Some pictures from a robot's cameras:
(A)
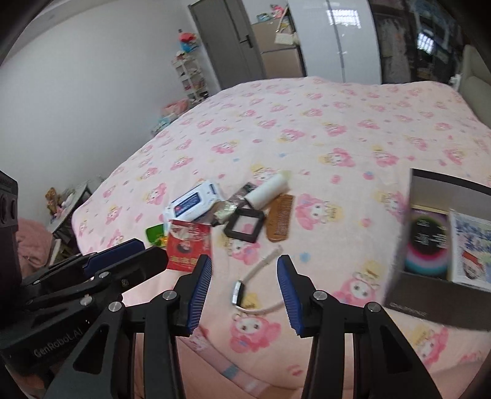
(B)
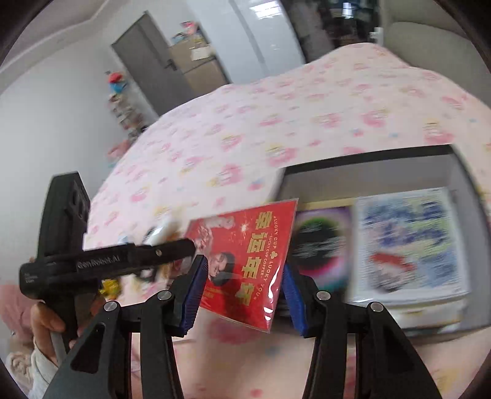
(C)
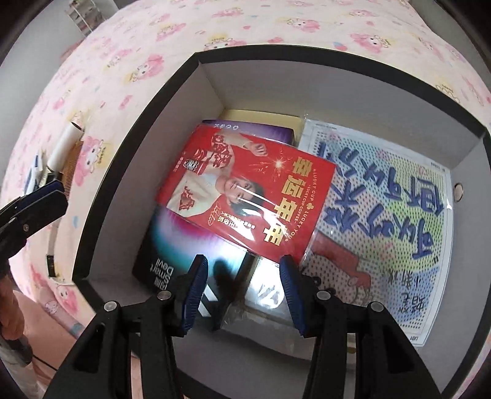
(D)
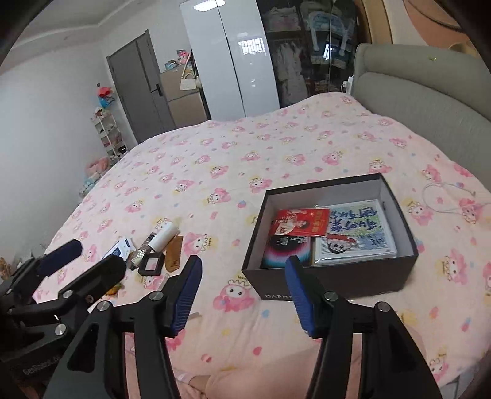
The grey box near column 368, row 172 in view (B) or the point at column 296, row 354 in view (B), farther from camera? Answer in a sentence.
Between the grey box near column 368, row 172 in view (B) and the point at column 296, row 354 in view (B), the object deeper in the scene is the grey box near column 368, row 172 in view (B).
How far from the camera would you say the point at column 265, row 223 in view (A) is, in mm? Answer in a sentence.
The camera sees the point at column 265, row 223 in view (A) at a depth of 363 mm.
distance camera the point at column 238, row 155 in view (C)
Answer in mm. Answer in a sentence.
In camera coordinates, the point at column 238, row 155 in view (C) has a depth of 160 mm.
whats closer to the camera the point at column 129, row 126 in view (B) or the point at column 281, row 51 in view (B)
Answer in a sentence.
Between the point at column 129, row 126 in view (B) and the point at column 281, row 51 in view (B), the lens is nearest to the point at column 281, row 51 in view (B).
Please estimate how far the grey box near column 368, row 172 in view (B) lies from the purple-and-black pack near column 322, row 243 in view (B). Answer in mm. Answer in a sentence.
In the real scene, the grey box near column 368, row 172 in view (B) and the purple-and-black pack near column 322, row 243 in view (B) are separated by 126 mm, point to point.
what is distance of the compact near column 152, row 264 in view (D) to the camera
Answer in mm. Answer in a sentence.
Measured from the camera, the compact near column 152, row 264 in view (D) is 465 mm away.
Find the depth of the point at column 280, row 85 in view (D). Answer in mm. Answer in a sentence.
The camera sees the point at column 280, row 85 in view (D) at a depth of 1619 mm.
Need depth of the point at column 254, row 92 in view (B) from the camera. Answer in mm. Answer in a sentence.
Measured from the camera, the point at column 254, row 92 in view (B) is 777 mm away.
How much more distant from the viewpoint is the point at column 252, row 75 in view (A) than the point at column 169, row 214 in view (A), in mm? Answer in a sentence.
Relative to the camera, the point at column 252, row 75 in view (A) is deeper than the point at column 169, row 214 in view (A) by 1709 mm.
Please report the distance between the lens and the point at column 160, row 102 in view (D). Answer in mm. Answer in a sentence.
The distance between the lens and the point at column 160, row 102 in view (D) is 2223 mm.
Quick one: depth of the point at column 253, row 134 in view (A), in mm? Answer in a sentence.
From the lens, the point at column 253, row 134 in view (A) is about 619 mm away.
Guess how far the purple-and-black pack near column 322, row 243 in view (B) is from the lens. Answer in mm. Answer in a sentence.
Seen from the camera, the purple-and-black pack near column 322, row 243 in view (B) lies at a depth of 236 mm.
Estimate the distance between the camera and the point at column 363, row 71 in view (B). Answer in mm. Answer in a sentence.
In camera coordinates, the point at column 363, row 71 in view (B) has a depth of 489 mm.
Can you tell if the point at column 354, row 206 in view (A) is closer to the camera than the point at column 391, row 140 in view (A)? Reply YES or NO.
YES.
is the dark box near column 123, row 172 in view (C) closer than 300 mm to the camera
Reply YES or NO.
YES.
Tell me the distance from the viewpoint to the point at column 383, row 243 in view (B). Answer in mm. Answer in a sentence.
The camera is separated from the point at column 383, row 243 in view (B) by 181 mm.
